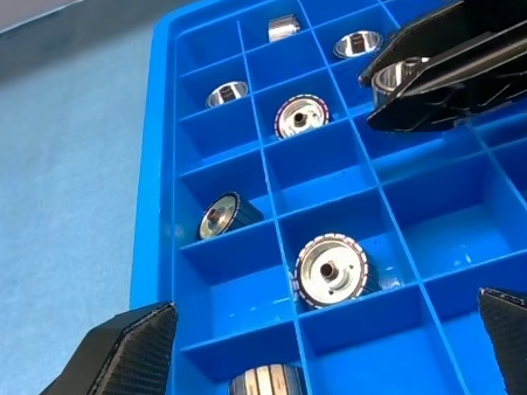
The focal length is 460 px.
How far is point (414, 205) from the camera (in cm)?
21.9
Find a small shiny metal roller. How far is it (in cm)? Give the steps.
Pixel: (361, 42)
Edge pixels: (335, 50), (381, 37)
Apparent span = √((381 − 335)² + (50 − 37)²) = 48 px
Actual span ≈ 2.9 cm
Distance = focal length × actual span / apparent span = 460 × 2.9 / 48 = 27.8 cm
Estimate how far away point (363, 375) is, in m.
0.192
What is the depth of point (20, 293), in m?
0.290
